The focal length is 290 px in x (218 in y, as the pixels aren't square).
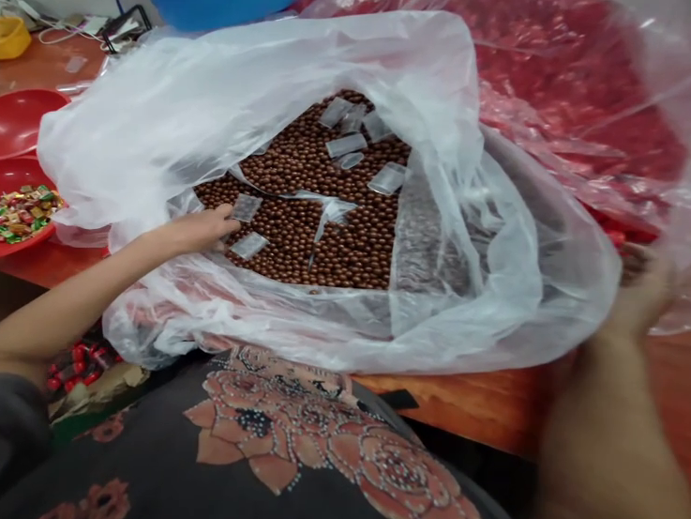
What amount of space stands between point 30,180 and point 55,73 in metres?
0.47

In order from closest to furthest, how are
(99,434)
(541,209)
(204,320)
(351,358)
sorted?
(99,434), (204,320), (351,358), (541,209)

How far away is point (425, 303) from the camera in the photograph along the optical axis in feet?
1.33

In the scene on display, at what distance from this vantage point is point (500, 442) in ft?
1.47

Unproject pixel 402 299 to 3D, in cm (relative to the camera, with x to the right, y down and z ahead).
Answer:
(5.7, 5.9, 40.1)

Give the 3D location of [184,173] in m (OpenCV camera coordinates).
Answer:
(-0.194, -0.143, 0.320)

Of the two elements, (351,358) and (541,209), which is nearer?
(351,358)

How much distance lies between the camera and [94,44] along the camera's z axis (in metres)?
0.51

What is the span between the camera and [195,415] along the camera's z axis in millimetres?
184

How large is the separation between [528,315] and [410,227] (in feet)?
0.51

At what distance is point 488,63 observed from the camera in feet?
1.92

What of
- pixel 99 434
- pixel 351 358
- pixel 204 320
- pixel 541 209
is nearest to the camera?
pixel 99 434

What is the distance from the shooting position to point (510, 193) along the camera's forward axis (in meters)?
0.41

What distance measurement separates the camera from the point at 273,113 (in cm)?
36.0

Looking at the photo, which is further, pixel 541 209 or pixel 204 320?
pixel 541 209

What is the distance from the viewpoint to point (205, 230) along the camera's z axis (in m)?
0.33

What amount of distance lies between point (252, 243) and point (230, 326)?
162mm

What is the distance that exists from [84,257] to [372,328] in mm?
467

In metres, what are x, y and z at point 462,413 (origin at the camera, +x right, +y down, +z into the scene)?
(0.118, 0.233, 0.449)

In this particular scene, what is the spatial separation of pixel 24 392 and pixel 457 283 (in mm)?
435

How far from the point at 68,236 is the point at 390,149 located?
53.0 centimetres

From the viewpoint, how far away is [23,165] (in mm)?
320
